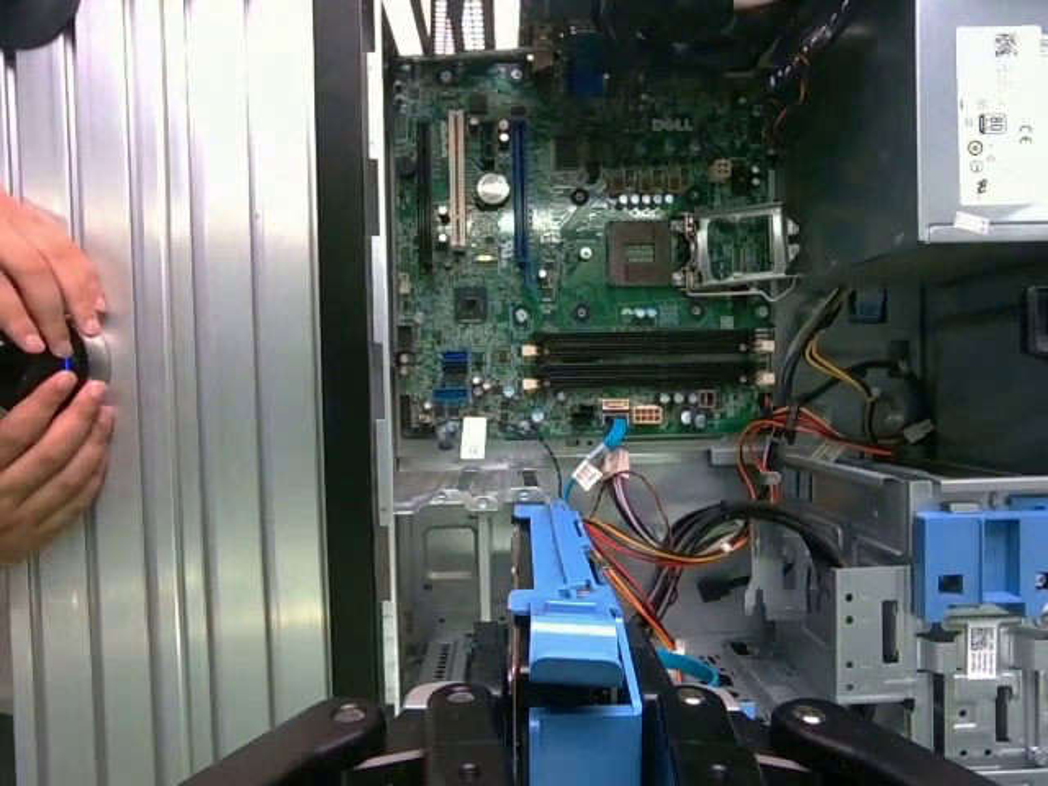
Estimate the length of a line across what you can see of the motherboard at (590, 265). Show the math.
Real size ≈ 22.9 cm
Edge pixels: (588, 72), (592, 434)
Size in pixels = sqrt((592 - 588)^2 + (434 - 72)^2) = 362 px
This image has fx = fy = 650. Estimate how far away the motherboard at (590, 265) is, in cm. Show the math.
Distance = focal length * real size / size in pixels = 650 * 22.9 / 362 = 41.1 cm
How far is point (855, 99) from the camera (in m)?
0.330
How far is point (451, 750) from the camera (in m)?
0.091
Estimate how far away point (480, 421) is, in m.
0.367
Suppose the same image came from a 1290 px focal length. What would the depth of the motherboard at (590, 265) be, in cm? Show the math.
Distance = focal length * real size / size in pixels = 1290 * 22.9 / 362 = 81.6 cm
